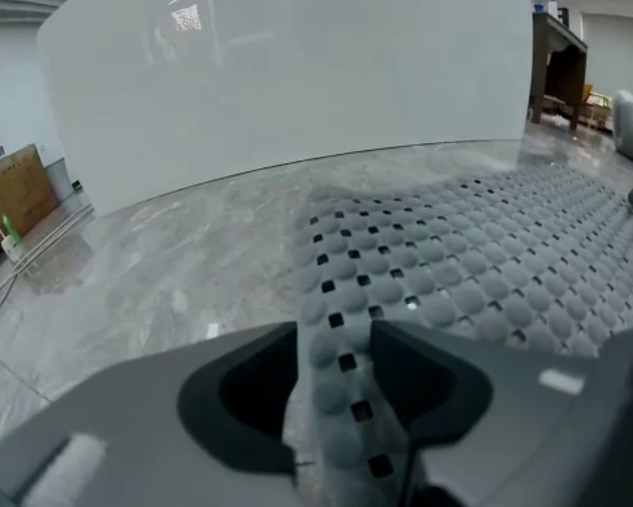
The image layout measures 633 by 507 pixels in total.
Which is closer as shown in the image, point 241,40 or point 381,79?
point 241,40

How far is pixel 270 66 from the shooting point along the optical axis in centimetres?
26.2

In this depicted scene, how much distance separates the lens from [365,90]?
1.003 ft

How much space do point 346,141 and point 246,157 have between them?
0.21 metres

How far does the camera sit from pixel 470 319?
0.305 ft

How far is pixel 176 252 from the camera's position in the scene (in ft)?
0.72

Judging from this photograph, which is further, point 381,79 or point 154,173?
point 154,173

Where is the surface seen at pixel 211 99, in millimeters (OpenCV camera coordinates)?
(-201, -274, 286)

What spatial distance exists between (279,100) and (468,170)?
0.35 meters

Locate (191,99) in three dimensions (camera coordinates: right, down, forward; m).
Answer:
(-0.241, -0.274, 0.279)

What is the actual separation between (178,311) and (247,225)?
12.1 centimetres

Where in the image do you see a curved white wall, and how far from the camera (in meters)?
(286, 54), 0.250 meters

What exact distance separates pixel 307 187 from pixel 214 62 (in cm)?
29.3

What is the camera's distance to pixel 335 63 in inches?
10.59

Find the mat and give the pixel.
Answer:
(500,268)

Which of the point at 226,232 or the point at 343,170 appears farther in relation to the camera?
the point at 343,170

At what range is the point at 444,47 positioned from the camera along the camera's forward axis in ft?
0.79

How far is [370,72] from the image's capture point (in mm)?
283

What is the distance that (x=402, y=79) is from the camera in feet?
0.96
